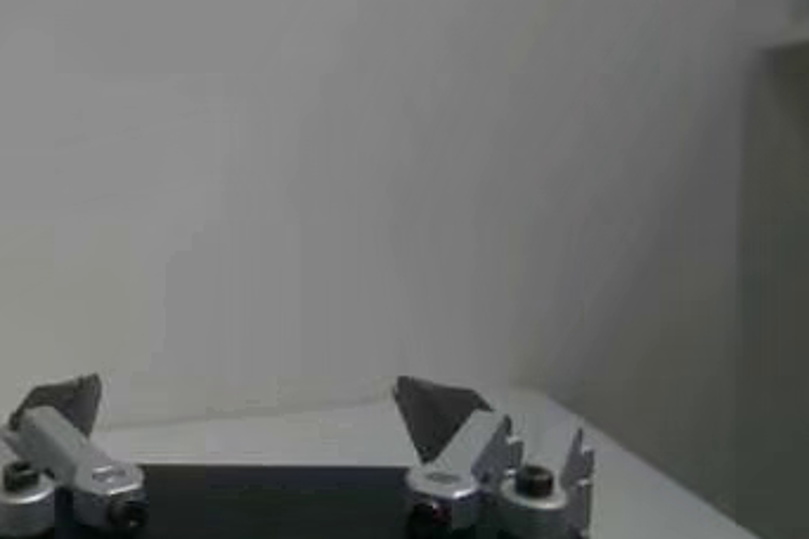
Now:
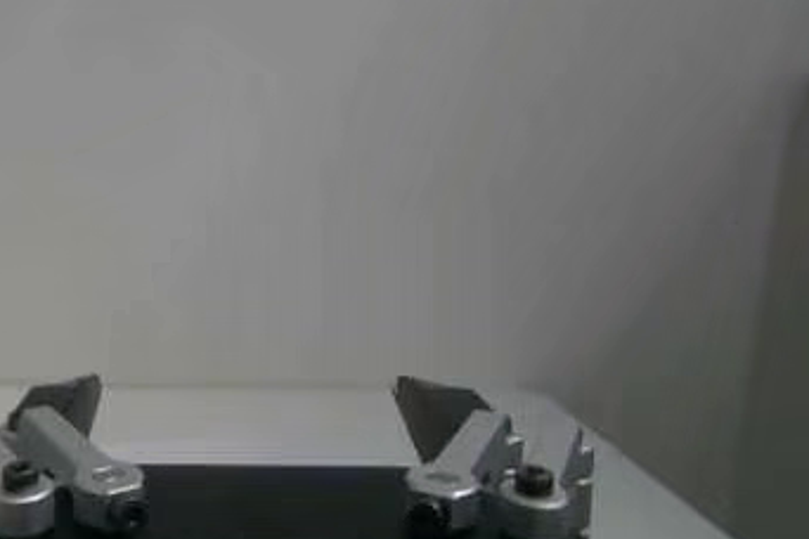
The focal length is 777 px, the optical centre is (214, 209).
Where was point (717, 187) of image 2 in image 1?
[683, 169]
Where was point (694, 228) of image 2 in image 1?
[665, 211]
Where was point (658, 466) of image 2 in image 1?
[660, 452]
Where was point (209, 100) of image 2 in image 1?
[173, 135]
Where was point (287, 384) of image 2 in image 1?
[280, 408]
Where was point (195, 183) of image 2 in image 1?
[167, 218]
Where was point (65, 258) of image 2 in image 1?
[46, 306]
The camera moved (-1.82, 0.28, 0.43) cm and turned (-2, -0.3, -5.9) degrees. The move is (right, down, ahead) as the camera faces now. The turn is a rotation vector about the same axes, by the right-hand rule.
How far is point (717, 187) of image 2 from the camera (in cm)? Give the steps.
Same point in image 1: (683, 169)
Lens distortion: small
Corrected for the turn = (683, 169) rotated by (2, 0.3, 5.9) degrees = (692, 191)
Shift in x = 692 - 717 = -25 px
Pixels from centre = 692 - 214 = 478 px
Depth = (focal length · move right - pixels from centre · move ahead) / shift = (777 · (-1.82) - 478 · 0.43) / (-25) = (-1414.14 - 205.54) / (-25) = -1619.68 / (-25) = 64.8 cm
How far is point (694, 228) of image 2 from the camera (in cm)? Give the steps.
Same point in image 1: (665, 211)
Lens distortion: small
Corrected for the turn = (665, 211) rotated by (2, 0.3, 5.9) degrees = (669, 231)
Shift in x = 669 - 694 = -25 px
Pixels from centre = 669 - 214 = 455 px
Depth = (focal length · move right - pixels from centre · move ahead) / shift = (777 · (-1.82) - 455 · 0.43) / (-25) = (-1414.14 - 195.65) / (-25) = -1609.79 / (-25) = 64.4 cm
